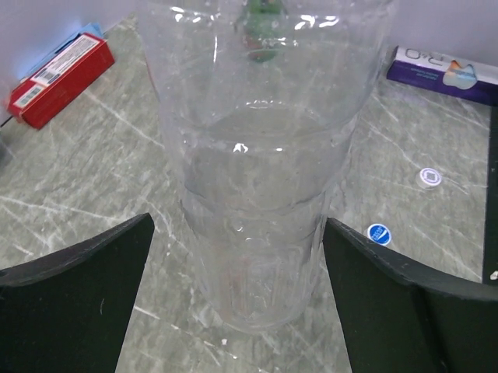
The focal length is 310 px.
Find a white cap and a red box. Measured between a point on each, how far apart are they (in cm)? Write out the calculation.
White cap: at (428, 179), depth ≈ 42.0 cm
Red box: at (57, 83), depth ≈ 46.6 cm
Difference in the image plane ≈ 56.5 cm
Depth difference = 46.6 − 42.0 = 4.6 cm
Straight-line distance = √(difference in the image plane² + depth difference²) = √(56.5² + 4.6²) = 56.7 cm
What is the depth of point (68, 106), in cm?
49.5
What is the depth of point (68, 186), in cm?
42.0
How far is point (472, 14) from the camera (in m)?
0.534
